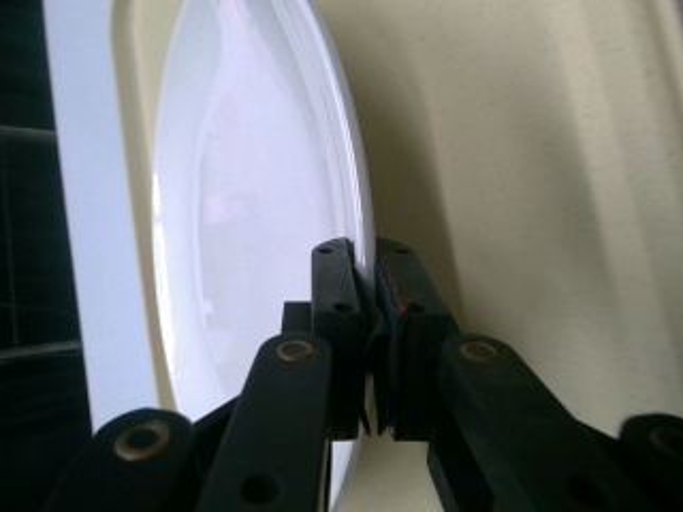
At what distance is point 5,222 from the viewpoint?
1419 mm

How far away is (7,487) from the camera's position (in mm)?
1312

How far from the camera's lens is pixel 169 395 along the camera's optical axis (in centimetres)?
25.7

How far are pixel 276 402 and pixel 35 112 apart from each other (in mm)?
1880

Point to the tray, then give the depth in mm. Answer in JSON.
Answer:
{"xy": [553, 214], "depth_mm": 113}

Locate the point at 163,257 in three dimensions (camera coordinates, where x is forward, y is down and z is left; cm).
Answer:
(25.4, 0.1, 10.0)

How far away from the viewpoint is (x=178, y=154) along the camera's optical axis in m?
0.236

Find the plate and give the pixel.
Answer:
(246, 214)

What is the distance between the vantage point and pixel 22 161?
1.479 meters

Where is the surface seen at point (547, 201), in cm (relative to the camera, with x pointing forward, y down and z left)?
(11.4, -1.3, -4.9)

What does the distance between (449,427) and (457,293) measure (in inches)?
2.51

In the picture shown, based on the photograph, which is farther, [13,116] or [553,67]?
[13,116]

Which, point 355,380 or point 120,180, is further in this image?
point 120,180

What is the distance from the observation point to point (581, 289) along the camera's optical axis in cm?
11.0

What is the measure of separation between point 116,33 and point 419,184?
0.825 feet

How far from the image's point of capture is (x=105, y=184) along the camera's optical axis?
0.360 metres

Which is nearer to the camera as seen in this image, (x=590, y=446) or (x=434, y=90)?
(x=590, y=446)

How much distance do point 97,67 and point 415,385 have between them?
395 millimetres

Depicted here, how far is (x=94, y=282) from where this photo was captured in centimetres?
39.8
